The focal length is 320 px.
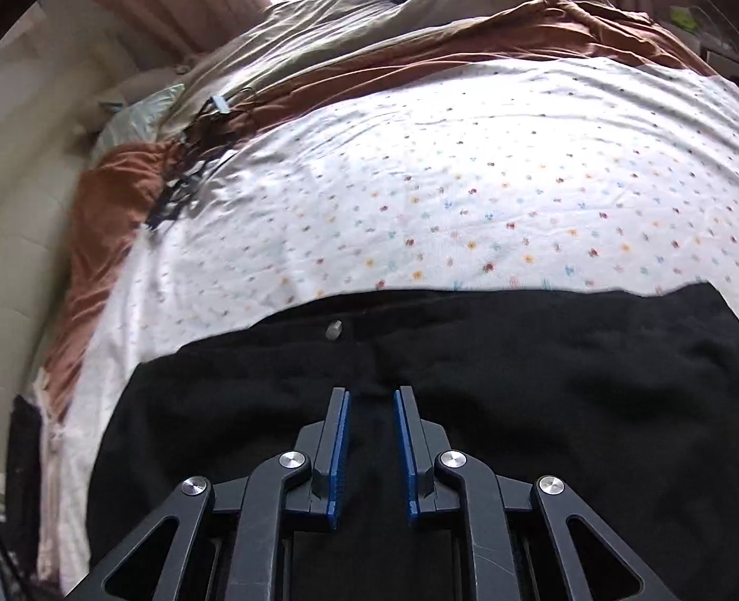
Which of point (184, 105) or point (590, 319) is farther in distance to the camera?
point (184, 105)

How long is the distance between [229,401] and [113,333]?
13.25 inches

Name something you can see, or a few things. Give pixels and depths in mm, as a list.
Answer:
- sheet [472, 174]: 257 mm
- brown blanket [104, 206]: 562 mm
- trousers [525, 374]: 146 mm
- metal button [334, 330]: 212 mm

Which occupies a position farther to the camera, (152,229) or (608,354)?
(152,229)

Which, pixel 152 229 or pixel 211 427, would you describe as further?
pixel 152 229

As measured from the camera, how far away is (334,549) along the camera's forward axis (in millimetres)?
126

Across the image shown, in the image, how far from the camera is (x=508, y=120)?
0.282 m

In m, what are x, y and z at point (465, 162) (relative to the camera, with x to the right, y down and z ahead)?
(0.088, -0.128, 0.270)

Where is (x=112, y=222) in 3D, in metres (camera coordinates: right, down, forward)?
(-0.595, -0.189, 0.559)

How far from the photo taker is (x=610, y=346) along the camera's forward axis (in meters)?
0.134

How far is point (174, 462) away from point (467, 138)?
385 millimetres

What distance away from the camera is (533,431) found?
126 mm

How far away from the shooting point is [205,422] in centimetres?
19.0

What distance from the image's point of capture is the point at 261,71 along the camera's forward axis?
1.938 ft

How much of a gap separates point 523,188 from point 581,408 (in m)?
0.179

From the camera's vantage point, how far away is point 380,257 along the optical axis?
0.808 feet

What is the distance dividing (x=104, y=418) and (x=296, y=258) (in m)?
0.324

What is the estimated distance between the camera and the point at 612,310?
0.486ft
